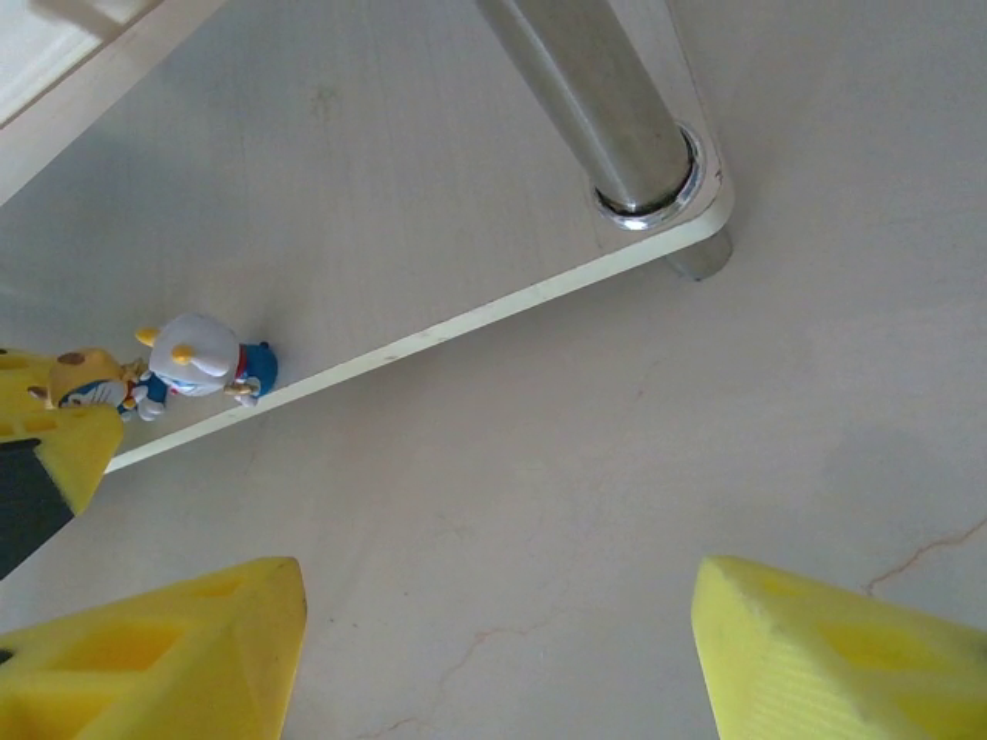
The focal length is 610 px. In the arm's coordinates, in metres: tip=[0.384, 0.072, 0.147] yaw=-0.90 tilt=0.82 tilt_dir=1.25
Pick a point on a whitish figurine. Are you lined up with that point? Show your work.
Whitish figurine: at (201, 358)
Where the gripper would land if it went straight down: (695, 531)
Error right in the picture ≈ -0.131 m
Error up in the picture ≈ 0.055 m
Picture right, in the arm's axes = (cos(yaw), sin(yaw)) = (cos(-0.90), sin(-0.90)) = (0.622, -0.783)
Picture up, in the arm's axes = (-sin(yaw), cos(yaw)) = (0.783, 0.622)
Move = error right * picture right + error up * picture up = -0.131 * (0.622, -0.783) + 0.055 * (0.783, 0.622) = (-0.038, 0.137) m
Target = tip + move = (0.384, 0.072) + (-0.038, 0.137) = (0.346, 0.209) m
Length of the move = sqrt((-0.038)^2 + 0.137^2) = 0.142 m
Lined up (within 0.02 m)? 0.142 >= 0.02, so no
